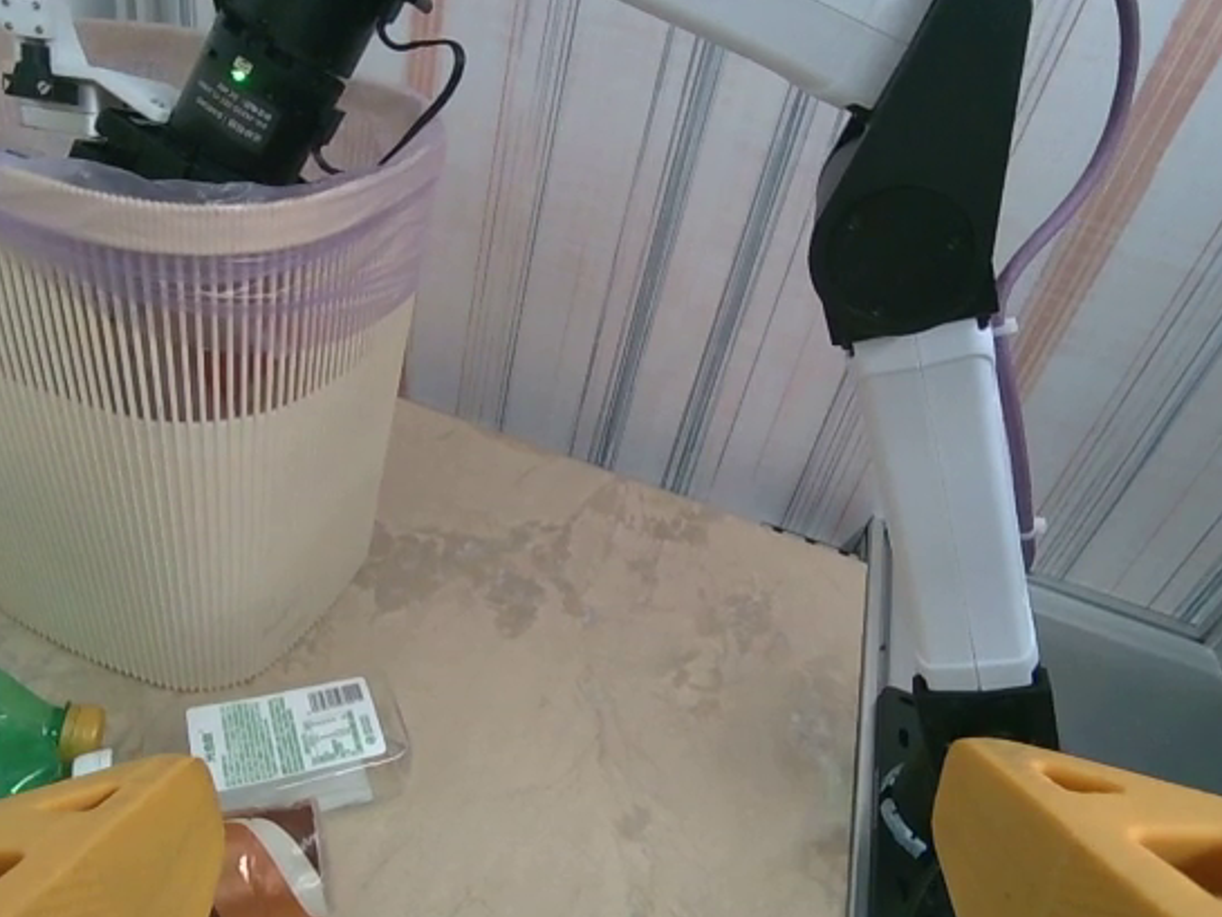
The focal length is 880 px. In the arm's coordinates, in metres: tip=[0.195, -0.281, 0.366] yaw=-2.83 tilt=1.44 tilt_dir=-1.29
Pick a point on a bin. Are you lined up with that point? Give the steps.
Bin: at (155, 371)
Where the gripper would land if lowered vertically: below the image
Offset right in the image ≈ -0.155 m
Offset up in the image ≈ 0.266 m
Image right, in the arm's axes = (cos(yaw), sin(yaw)) = (cos(-2.83), sin(-2.83)) = (-0.952, -0.307)
Image up, in the arm's axes = (-sin(yaw), cos(yaw)) = (0.307, -0.952)
Move = offset right * image right + offset up * image up = -0.155 * (-0.952, -0.307) + 0.266 * (0.307, -0.952) = (0.229, -0.206) m
New position = tip + move = (0.195, -0.281) + (0.229, -0.206) = (0.424, -0.487) m
Distance to move = sqrt(0.229^2 + (-0.206)^2) = 0.308 m
Lined up (within 0.02 m)? 0.308 >= 0.02, so no
